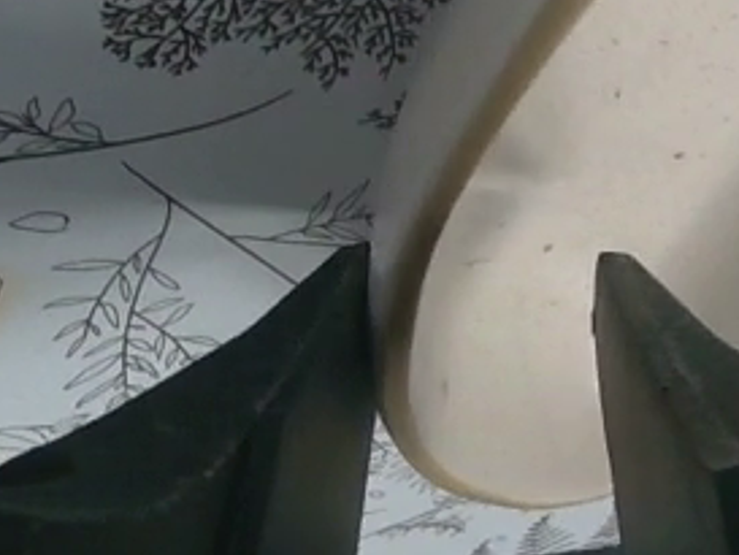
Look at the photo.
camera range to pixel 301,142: 14.4 cm
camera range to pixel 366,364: 13.2 cm
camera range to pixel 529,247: 15.1 cm
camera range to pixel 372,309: 12.6 cm
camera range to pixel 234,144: 14.0 cm
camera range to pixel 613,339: 12.5 cm
